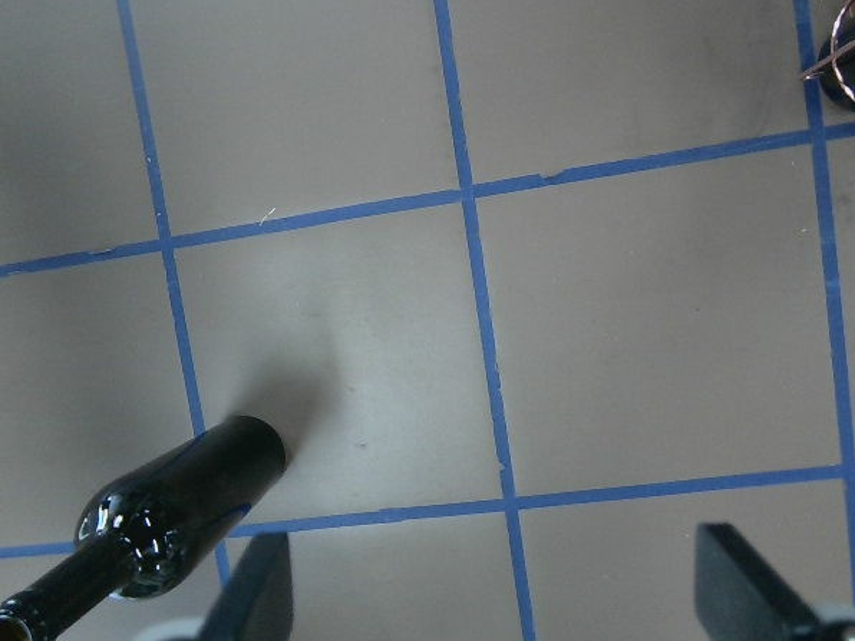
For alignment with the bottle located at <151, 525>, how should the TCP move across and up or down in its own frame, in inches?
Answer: left: 6.8, down: 3.4
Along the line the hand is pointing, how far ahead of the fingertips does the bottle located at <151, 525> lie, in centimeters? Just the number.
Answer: 20.1
